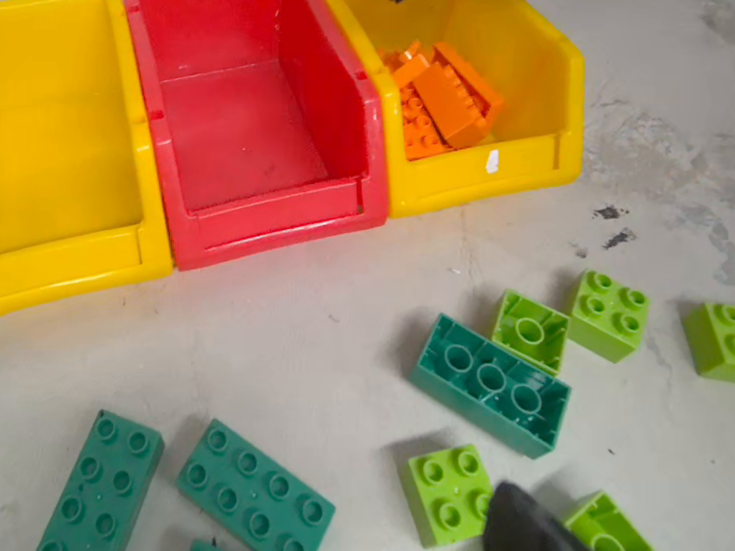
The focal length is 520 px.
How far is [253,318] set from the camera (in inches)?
11.39

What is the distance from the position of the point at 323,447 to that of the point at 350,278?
9.0 centimetres

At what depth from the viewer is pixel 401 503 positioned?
10.40 inches

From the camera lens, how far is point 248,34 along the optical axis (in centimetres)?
35.7

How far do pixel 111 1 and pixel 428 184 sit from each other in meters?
0.216

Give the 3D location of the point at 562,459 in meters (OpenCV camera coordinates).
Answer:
(0.085, 0.078, 0.292)

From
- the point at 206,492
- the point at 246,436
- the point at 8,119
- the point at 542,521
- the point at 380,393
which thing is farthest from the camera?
the point at 8,119

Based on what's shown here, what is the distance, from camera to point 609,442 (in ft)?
0.989

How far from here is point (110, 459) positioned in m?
0.223

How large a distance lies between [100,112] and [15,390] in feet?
0.616

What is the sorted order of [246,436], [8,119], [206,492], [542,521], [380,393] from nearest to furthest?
[542,521] → [206,492] → [246,436] → [380,393] → [8,119]

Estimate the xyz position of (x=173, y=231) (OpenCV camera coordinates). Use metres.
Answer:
(-0.098, -0.021, 0.251)

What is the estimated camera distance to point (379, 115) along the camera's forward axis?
27.9cm

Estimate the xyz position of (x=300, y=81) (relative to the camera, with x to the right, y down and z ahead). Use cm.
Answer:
(-4.7, -12.7, 35.5)

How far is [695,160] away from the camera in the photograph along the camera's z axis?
1.355 feet

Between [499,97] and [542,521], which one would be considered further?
[499,97]

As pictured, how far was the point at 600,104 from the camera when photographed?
428 millimetres

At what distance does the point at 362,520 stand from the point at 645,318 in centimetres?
19.2

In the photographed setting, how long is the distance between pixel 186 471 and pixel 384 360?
0.116 meters

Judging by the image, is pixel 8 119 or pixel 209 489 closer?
pixel 209 489

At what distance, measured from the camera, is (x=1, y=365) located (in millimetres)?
245

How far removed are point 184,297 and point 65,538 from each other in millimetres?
122

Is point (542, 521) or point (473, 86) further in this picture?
point (473, 86)
